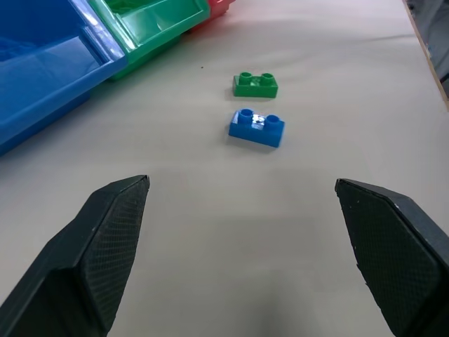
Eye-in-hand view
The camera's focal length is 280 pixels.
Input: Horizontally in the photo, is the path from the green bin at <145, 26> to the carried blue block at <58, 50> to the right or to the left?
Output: Left.
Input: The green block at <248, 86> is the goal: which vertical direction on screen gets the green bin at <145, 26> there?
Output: Down.
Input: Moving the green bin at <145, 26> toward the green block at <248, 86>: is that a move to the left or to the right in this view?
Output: Right.
